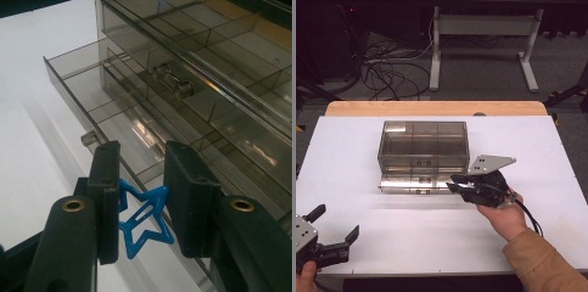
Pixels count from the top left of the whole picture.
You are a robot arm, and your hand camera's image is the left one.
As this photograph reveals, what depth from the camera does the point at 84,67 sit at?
0.887 ft

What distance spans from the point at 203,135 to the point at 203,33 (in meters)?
0.098

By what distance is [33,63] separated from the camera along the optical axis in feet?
1.123

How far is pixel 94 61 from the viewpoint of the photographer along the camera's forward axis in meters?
0.273

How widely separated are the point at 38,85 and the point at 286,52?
26.4 centimetres

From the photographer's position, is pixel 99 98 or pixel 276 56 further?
pixel 99 98

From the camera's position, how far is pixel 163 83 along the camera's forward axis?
200 mm

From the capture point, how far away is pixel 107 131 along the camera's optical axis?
0.273 metres

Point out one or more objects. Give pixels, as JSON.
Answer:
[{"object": "blue star clip", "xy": [142, 220]}]

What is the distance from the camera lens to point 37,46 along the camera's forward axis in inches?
14.58

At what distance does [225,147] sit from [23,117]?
0.211 meters

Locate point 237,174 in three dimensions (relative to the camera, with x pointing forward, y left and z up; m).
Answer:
(0.188, -0.062, -0.019)

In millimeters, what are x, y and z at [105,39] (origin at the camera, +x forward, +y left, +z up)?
(256, 40, 105)

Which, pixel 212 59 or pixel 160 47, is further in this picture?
pixel 212 59

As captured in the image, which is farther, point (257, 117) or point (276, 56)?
point (276, 56)

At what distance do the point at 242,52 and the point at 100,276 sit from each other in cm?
22.2

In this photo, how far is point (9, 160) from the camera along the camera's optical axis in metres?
0.240

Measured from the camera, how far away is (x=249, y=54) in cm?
24.8
